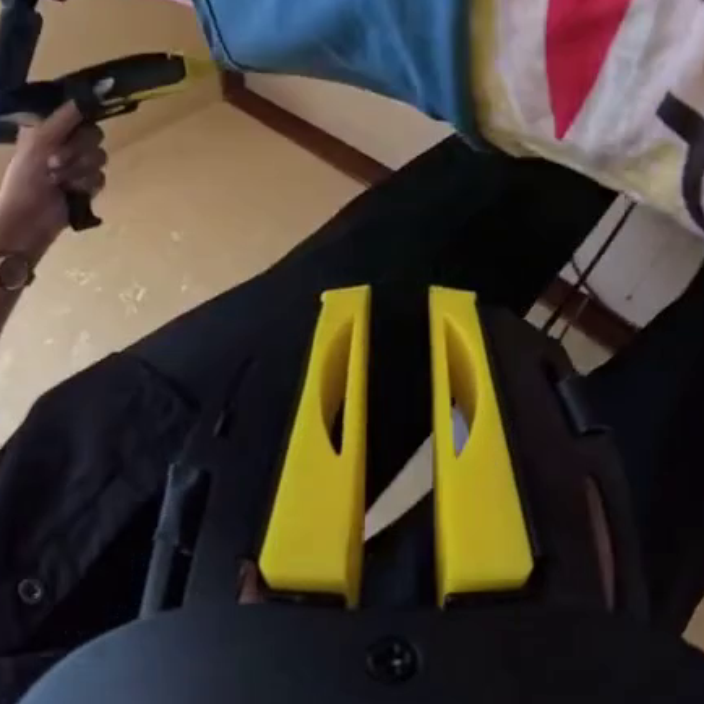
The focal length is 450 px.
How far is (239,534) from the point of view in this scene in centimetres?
6.8

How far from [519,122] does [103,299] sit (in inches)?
41.87

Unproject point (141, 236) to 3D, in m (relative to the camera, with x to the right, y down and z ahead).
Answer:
(-0.544, -0.287, 1.079)

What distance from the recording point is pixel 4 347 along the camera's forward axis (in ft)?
3.009

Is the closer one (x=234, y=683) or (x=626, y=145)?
(x=234, y=683)

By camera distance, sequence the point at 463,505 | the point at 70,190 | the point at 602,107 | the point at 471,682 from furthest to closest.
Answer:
the point at 70,190
the point at 602,107
the point at 463,505
the point at 471,682

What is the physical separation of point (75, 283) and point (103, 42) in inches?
25.91

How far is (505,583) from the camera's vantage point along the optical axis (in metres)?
0.059

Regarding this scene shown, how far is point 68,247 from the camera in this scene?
1.057 metres

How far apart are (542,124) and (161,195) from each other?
1.213 m

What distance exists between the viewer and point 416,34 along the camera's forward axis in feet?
0.475

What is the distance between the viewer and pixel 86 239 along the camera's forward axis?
1074 millimetres

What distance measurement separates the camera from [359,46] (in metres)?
0.175

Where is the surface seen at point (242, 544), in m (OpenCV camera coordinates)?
(-0.017, 0.030, 0.067)

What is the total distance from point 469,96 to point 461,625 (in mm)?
175

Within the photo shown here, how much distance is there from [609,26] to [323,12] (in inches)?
5.00

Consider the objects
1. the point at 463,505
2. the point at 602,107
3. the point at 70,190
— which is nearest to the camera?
the point at 463,505

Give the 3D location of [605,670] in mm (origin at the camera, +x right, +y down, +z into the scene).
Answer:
(30, 40, 43)

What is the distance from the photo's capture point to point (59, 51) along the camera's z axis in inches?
35.01

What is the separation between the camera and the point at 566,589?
5.7cm

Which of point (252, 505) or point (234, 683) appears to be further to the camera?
point (252, 505)

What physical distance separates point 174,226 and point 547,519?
3.914 feet
